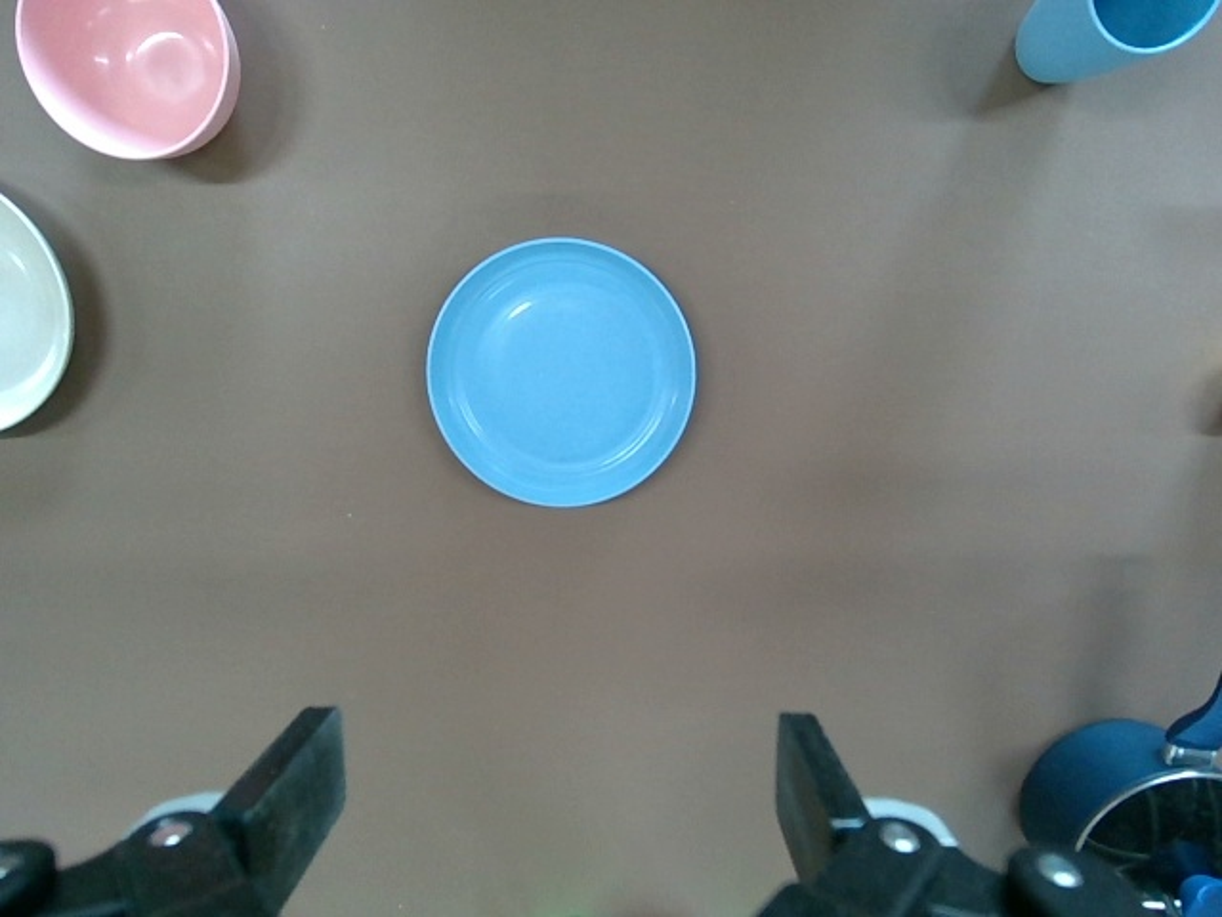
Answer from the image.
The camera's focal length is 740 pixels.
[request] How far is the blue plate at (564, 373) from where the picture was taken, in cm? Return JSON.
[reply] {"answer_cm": 56.7}
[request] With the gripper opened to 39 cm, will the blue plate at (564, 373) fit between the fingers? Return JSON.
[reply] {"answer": true}
